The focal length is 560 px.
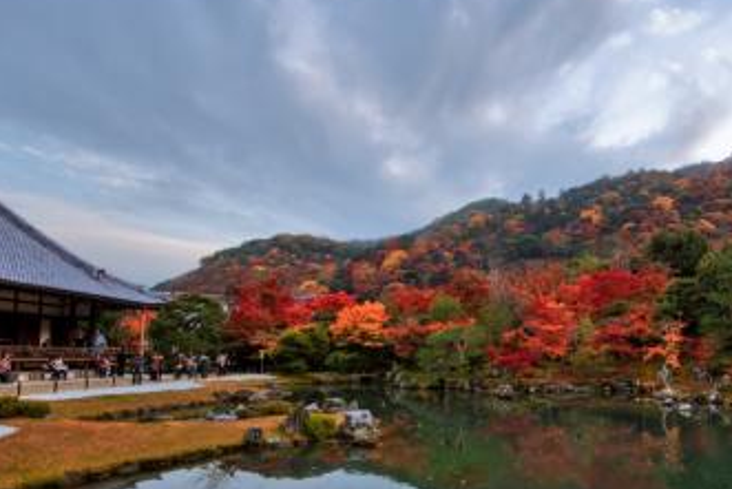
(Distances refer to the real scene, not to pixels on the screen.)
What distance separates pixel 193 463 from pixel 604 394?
901 inches

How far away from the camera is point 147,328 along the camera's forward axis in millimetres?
37487

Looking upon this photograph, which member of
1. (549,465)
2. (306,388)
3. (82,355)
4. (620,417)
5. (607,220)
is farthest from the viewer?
(607,220)

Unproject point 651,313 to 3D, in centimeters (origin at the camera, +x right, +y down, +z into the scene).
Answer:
(1592, 388, 2943)

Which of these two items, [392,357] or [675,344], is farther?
[392,357]

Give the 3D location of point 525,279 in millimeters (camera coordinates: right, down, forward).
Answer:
(12393, 2917, 42190)

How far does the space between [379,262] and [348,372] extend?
39584 millimetres

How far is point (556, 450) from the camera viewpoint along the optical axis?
14272 millimetres

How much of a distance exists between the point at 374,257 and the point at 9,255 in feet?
187

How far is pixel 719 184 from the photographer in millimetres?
68099

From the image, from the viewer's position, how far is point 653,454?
13.3 meters

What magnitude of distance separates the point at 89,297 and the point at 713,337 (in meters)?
29.2

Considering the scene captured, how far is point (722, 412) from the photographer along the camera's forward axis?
2102 cm

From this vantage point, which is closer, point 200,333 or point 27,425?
point 27,425

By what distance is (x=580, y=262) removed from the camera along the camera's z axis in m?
44.0

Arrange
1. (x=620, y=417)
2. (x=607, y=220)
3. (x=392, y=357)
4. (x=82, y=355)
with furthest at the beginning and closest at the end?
(x=607, y=220)
(x=392, y=357)
(x=82, y=355)
(x=620, y=417)

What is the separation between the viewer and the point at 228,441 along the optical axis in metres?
13.4

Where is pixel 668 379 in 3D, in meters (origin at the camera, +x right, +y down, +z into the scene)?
(15.74, 7.03, 26.89)

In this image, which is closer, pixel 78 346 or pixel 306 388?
pixel 78 346

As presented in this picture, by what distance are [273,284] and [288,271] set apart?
42.7 meters

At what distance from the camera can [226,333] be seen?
1419 inches

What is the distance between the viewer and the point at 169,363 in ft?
108

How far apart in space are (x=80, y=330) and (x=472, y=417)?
17.9 metres
